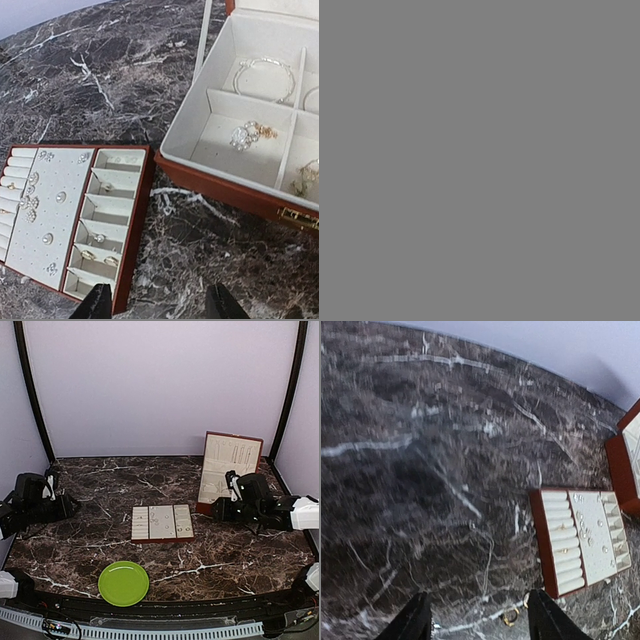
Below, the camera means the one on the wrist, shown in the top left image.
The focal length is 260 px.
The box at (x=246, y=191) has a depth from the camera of 6.2 inches.
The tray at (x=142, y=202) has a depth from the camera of 8.9 inches.
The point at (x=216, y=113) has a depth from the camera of 9.7 inches.
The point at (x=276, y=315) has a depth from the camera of 6.3 inches.
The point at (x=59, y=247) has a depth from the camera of 8.8 inches.
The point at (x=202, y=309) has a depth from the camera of 7.2 inches.
